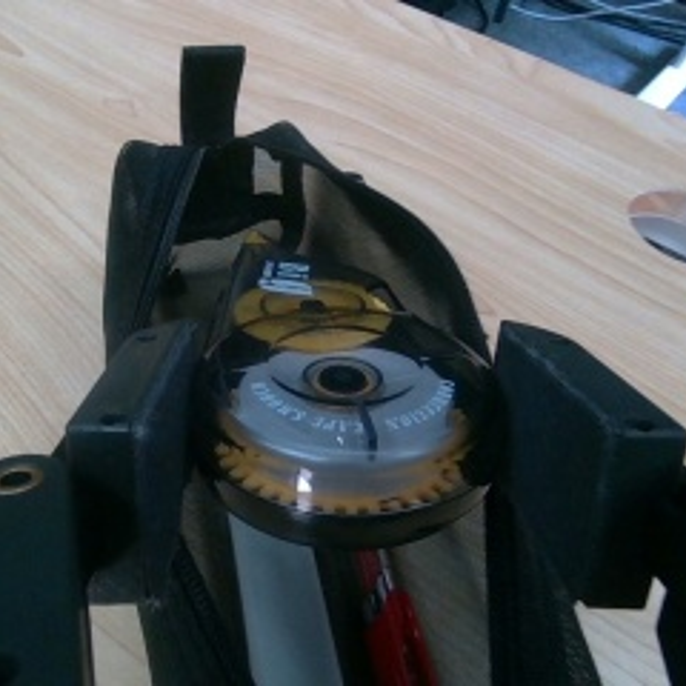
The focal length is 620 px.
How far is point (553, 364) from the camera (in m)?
0.081
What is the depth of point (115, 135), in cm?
28.8
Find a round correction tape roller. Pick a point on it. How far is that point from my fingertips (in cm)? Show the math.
Where the fingertips would meet: pixel (331, 378), depth ≈ 11.2 cm
Round correction tape roller: pixel (347, 401), depth ≈ 8.7 cm
Forward = object depth - fingertip depth = 8.7 - 11.2 = -2.5 cm
Right of the fingertips ≈ 0.0 cm
Down from the fingertips ≈ 0.2 cm
Total distance = √(forward² + right² + down²) = √((-2.5)² + 0.0² + 0.2²) = 2.5 cm
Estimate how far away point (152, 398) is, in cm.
7.5
